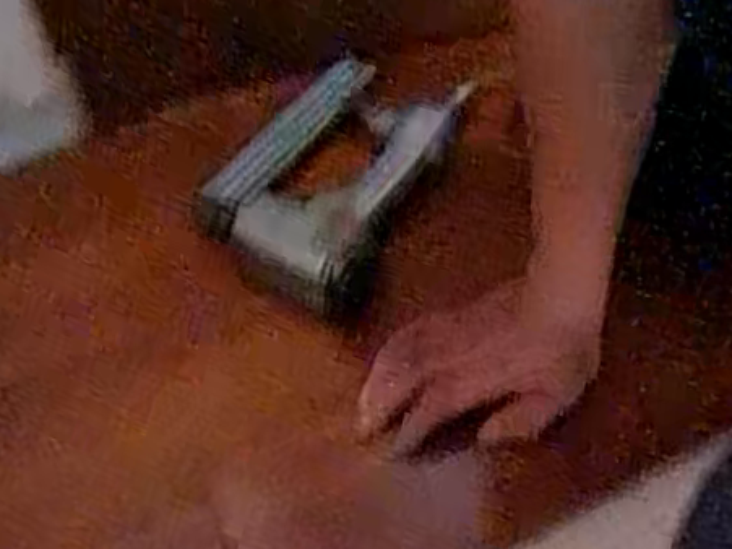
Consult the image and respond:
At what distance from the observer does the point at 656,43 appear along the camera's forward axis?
2.228 ft

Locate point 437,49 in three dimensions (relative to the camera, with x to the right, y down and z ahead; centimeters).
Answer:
(5.9, -18.5, 79.9)

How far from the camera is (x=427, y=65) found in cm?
79.9

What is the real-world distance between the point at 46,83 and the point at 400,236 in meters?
0.306

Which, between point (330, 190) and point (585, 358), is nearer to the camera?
point (585, 358)

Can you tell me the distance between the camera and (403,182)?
0.771 m

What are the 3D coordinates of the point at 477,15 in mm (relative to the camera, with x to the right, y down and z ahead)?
(91, -211, 792)

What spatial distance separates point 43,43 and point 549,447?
1.634 feet

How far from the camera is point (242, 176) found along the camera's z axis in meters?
0.761

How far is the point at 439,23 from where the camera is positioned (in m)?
0.803

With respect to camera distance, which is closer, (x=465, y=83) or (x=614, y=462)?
(x=614, y=462)

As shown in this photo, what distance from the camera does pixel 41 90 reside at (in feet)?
2.547

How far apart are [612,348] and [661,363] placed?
0.115 feet

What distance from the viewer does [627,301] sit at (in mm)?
641

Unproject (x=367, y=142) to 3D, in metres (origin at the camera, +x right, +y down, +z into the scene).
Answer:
(0.001, -0.107, 0.790)

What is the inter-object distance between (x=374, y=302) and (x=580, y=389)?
0.168m

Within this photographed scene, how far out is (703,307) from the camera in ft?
2.015

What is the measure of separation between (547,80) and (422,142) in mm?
113

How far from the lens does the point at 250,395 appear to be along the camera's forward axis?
27.90 inches

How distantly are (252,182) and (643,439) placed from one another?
13.77 inches

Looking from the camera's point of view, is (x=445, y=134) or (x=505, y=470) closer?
(x=505, y=470)
